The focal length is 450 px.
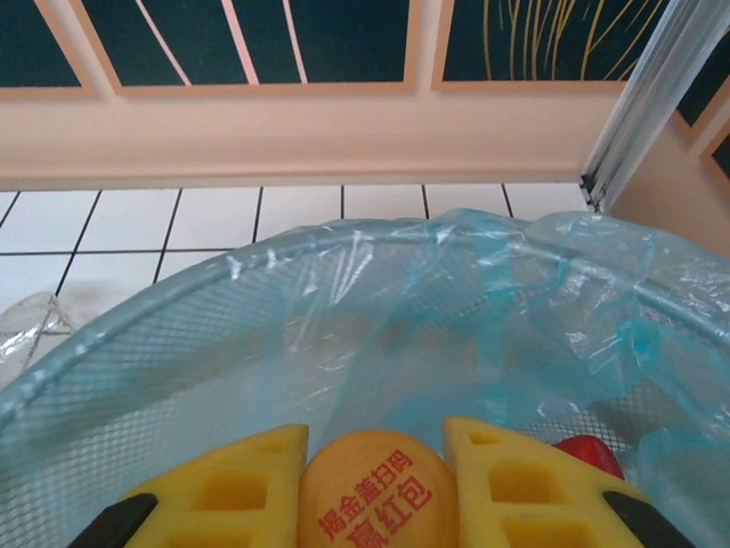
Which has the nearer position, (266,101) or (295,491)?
(295,491)

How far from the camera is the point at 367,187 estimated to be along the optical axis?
55.6 centimetres

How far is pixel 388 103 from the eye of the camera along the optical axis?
1.685 ft

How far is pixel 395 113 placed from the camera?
0.53 metres

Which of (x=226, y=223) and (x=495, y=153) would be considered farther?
(x=495, y=153)

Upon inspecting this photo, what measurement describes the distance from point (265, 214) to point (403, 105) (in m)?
0.20

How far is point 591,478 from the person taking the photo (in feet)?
0.21

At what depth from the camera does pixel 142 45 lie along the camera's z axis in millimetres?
451

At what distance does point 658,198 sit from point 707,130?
8.7 centimetres

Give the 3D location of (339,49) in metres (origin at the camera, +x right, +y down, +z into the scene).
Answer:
(-0.026, -0.236, 0.461)

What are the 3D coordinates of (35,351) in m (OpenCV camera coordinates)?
(-0.318, 0.070, 0.431)

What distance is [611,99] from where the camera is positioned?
0.52m

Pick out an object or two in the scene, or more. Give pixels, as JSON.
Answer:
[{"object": "blue liner", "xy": [492, 331]}, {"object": "orange bottle", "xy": [371, 497]}]

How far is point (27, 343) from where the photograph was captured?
435mm

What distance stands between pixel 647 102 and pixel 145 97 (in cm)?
55.6

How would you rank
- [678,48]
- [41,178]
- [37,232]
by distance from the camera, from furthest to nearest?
[41,178]
[37,232]
[678,48]

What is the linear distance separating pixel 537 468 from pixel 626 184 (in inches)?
23.48

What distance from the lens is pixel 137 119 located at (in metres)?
0.52
